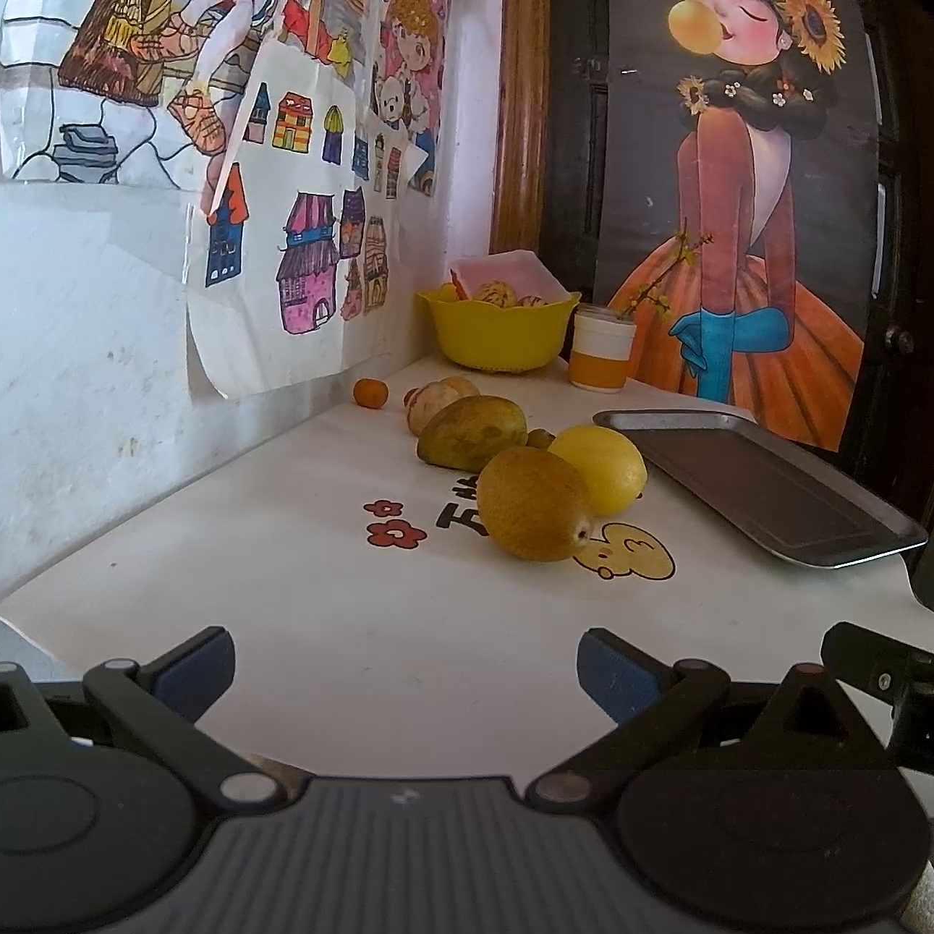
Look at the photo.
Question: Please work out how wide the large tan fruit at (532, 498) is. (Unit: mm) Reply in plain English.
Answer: The large tan fruit at (532, 498) has a width of 54 millimetres.

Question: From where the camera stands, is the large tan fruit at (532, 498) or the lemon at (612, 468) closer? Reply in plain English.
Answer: Looking at the large tan fruit at (532, 498) and the lemon at (612, 468), what sits nearer the lens is the large tan fruit.

